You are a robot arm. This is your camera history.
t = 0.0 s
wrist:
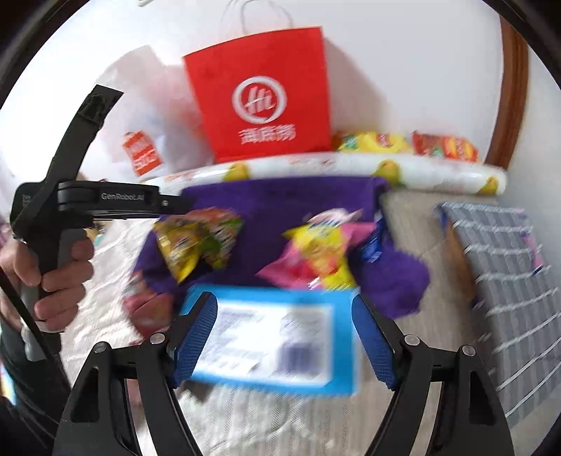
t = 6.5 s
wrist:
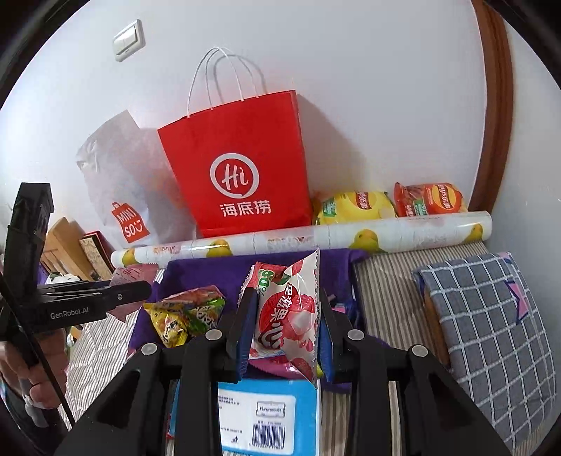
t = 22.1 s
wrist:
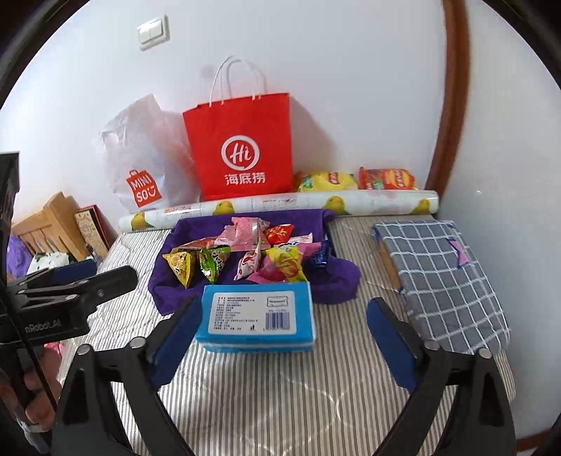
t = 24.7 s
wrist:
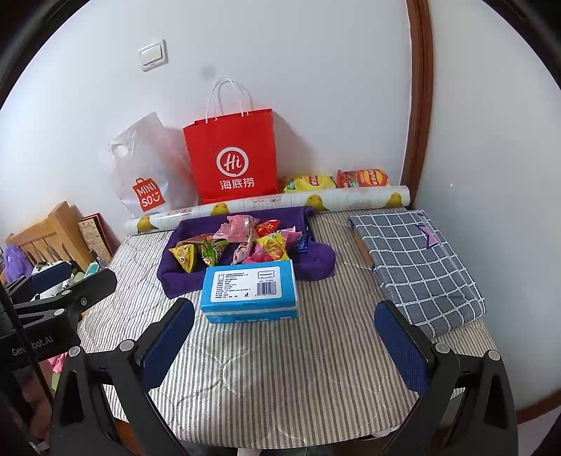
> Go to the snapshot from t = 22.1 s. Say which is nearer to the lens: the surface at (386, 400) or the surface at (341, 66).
The surface at (386, 400)
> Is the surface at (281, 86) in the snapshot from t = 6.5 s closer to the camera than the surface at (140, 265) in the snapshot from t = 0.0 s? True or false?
False
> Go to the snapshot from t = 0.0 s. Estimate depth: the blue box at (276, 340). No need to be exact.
151 mm
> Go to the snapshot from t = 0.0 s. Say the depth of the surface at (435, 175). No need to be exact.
292 mm
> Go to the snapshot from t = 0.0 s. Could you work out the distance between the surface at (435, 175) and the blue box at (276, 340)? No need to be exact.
352 mm
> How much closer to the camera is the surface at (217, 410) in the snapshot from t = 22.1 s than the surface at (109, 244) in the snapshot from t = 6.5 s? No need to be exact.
440 mm
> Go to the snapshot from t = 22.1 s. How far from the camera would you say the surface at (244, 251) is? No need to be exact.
429 mm
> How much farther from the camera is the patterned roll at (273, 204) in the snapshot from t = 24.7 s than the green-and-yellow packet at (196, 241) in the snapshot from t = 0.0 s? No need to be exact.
303 mm
